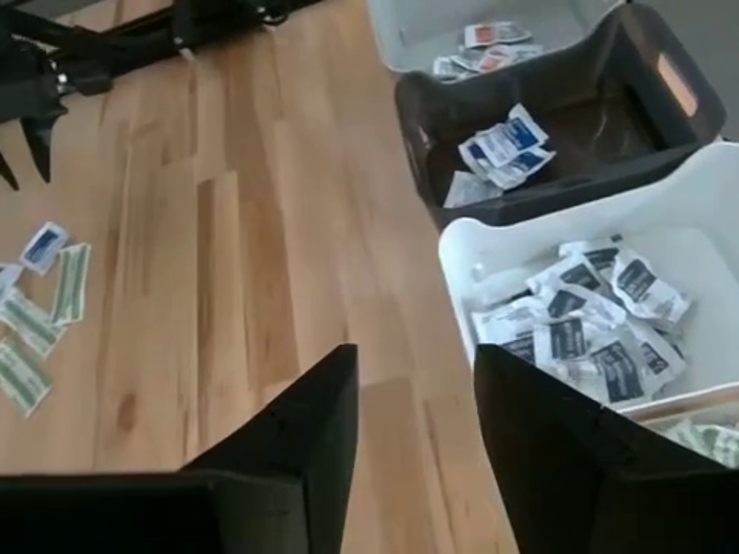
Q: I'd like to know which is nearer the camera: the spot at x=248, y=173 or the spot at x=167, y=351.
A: The spot at x=167, y=351
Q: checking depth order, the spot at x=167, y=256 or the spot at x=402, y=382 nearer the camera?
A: The spot at x=402, y=382
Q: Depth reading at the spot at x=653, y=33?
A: 35.5 cm
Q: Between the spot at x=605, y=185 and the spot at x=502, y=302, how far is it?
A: 10.2 cm
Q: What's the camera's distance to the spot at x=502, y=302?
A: 35.2 cm
